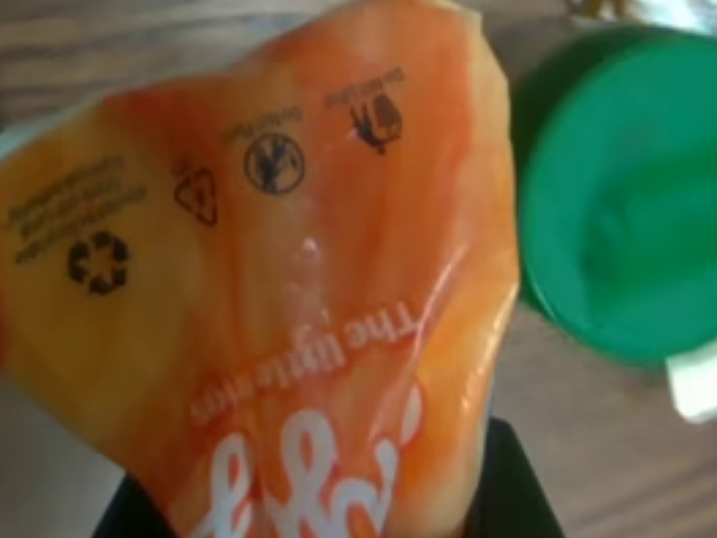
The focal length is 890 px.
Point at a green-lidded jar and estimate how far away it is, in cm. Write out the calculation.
Pixel: (666, 123)
Edges: (661, 30), (683, 350)
Size in pixels = sqrt((683 - 661)^2 + (350 - 30)^2) = 321 px
Physical size: about 6.3 cm
Depth = focal length * physical size / size in pixels = 890 * 6.3 / 321 = 17.5 cm
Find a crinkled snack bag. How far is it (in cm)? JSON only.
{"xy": [218, 259], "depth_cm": 7.0}
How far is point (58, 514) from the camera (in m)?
0.250
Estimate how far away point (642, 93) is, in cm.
16.2
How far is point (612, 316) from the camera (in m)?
0.170
